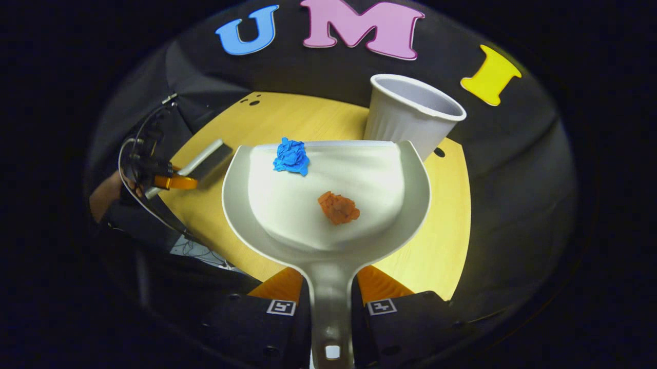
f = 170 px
What's the depth to the surface at 360,303? About 2.9 inches.
Based on this photo, what's the distance between the surface at 298,275 and the surface at 286,301? About 1.6 inches.
In this image, which is closer: the surface at 286,301 or the surface at 400,169? The surface at 286,301.
Distance of the surface at 373,209 from the lens? About 6.4 inches.
Identify whichever of the surface at 298,275 and the surface at 346,149 lies farther from the camera. The surface at 346,149.
Estimate the distance between the camera and the surface at 373,167. About 7.1 inches.
distance from the surface at 373,167 to the surface at 360,303? About 6.0 inches.
